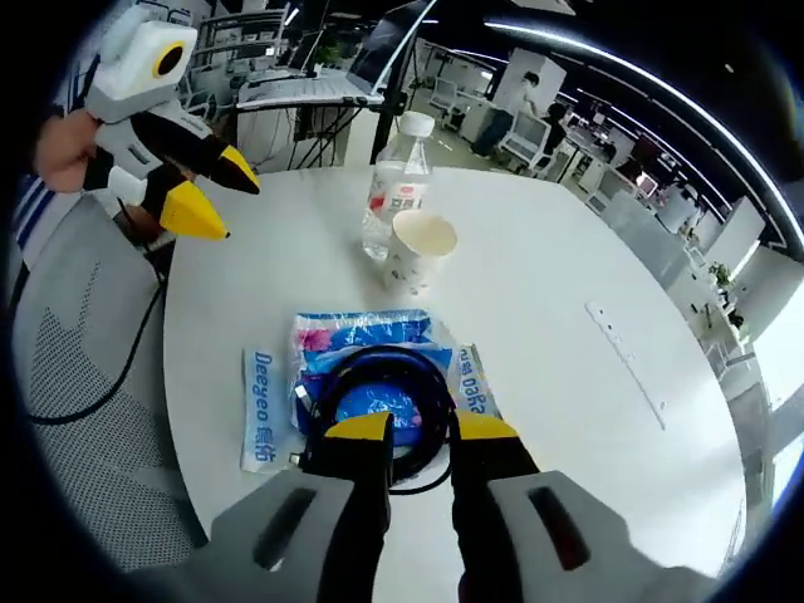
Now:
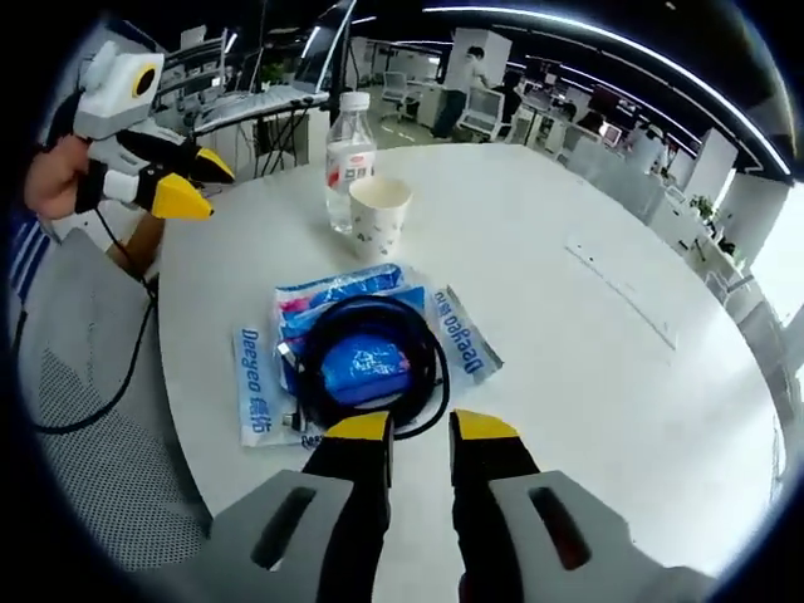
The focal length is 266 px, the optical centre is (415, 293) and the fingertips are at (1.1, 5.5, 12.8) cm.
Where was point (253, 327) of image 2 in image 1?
[267, 350]
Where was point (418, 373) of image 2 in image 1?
[429, 430]
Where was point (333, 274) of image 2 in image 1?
[360, 309]
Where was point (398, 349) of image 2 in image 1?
[414, 404]
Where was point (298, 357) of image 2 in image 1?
[314, 402]
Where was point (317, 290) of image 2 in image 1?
[340, 325]
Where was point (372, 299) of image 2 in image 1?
[397, 350]
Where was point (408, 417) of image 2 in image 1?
[415, 468]
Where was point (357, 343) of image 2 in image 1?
[374, 392]
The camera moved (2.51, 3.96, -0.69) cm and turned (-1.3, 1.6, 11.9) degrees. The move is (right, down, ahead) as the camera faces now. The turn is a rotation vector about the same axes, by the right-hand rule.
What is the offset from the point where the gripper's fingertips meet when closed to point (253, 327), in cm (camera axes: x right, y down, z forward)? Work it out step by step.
Match in image 1: (267, 350)
Lens distortion: too large to triangulate
Depth ≈ 21.9 cm
Right of the camera ≈ -15.6 cm
Down from the camera ≈ 3.2 cm
Offset = (right, down, depth) − fingertips = (-15.6, 3.2, 21.9) − (1.1, 5.5, 12.8) = (-16.7, -2.3, 9.1) cm
Would the fingertips close on that exact spot? no
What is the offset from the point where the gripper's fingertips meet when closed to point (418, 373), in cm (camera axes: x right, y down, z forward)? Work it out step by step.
Match in image 1: (429, 430)
Lens distortion: too large to triangulate
Depth ≈ 20.2 cm
Right of the camera ≈ 0.3 cm
Down from the camera ≈ 6.3 cm
Offset = (right, down, depth) − fingertips = (0.3, 6.3, 20.2) − (1.1, 5.5, 12.8) = (-0.8, 0.8, 7.4) cm
Would the fingertips close on that exact spot? no
